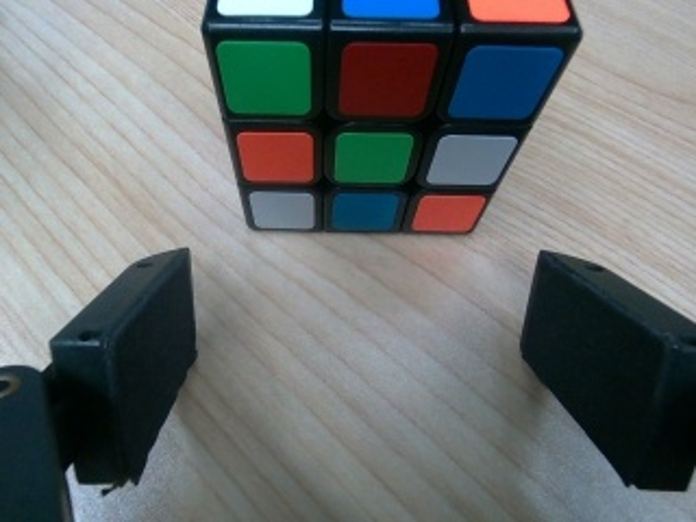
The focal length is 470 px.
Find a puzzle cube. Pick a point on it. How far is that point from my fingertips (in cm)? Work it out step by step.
Where the fingertips would meet: pixel (349, 288), depth ≈ 11.2 cm
Puzzle cube: pixel (375, 120), depth ≈ 7.6 cm
Ahead = object depth − fingertip depth = 7.6 − 11.2 = -3.6 cm
Right of the fingertips ≈ 0.1 cm
Down from the fingertips ≈ -2.9 cm
Straight-line distance = √(ahead² + right² + down²) = √((-3.6)² + 0.1² + (-2.9)²) = 4.6 cm
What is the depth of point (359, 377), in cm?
10.0
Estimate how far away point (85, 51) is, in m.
0.150
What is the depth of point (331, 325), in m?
0.105
